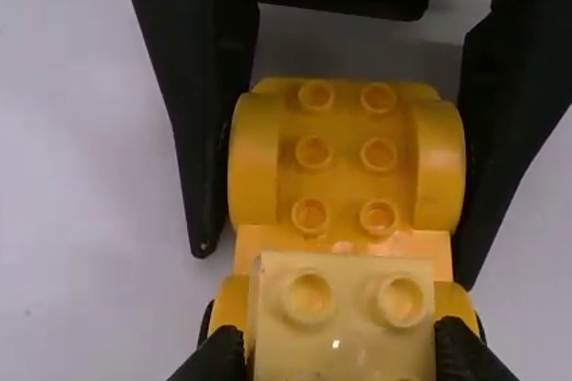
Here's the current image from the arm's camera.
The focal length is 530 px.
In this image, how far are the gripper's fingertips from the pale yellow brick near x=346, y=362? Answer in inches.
approx. 0.3in
